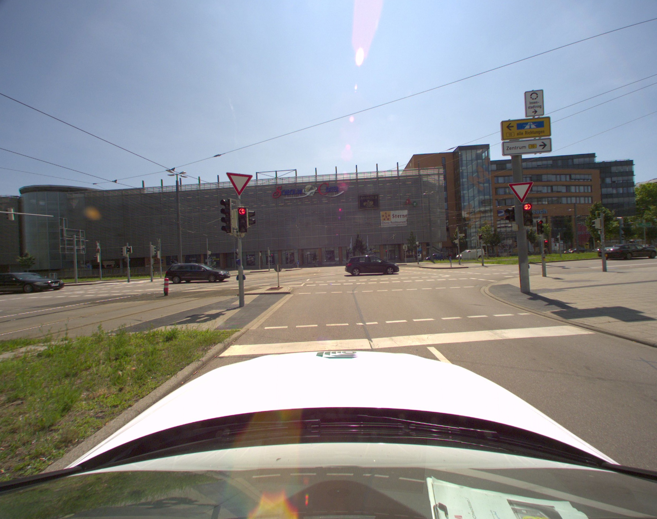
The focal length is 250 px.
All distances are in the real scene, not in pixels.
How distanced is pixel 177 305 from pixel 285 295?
12.8 feet

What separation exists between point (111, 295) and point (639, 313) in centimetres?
2022

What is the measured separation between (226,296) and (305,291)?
3478 millimetres

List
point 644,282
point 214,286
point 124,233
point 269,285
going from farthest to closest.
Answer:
point 124,233 → point 214,286 → point 269,285 → point 644,282

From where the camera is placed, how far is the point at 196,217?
71.8m

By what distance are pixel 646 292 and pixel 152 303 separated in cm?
1654

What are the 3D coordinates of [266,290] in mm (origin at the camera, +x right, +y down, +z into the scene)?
(-3114, 1479, 11468)

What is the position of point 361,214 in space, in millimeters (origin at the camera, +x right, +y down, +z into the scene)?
(7225, -11184, 63443)

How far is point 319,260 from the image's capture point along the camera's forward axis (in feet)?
212

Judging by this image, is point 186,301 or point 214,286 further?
point 214,286

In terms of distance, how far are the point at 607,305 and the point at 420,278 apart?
9472 millimetres

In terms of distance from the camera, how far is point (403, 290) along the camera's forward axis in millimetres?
10910

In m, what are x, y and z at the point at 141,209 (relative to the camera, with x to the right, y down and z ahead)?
(-51.99, -12.98, 66.78)

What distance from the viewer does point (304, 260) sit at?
6692 centimetres

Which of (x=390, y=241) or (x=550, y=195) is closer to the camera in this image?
(x=390, y=241)

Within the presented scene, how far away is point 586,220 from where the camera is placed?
92.2 feet

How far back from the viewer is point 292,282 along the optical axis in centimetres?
1614

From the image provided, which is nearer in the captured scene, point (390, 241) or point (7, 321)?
point (7, 321)

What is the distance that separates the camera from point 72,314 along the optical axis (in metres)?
7.94

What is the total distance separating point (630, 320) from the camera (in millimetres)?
5004

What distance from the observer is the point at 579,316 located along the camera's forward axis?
5623 millimetres

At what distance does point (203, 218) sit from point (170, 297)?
203 feet

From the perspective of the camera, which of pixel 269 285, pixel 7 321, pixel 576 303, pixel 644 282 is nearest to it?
pixel 576 303
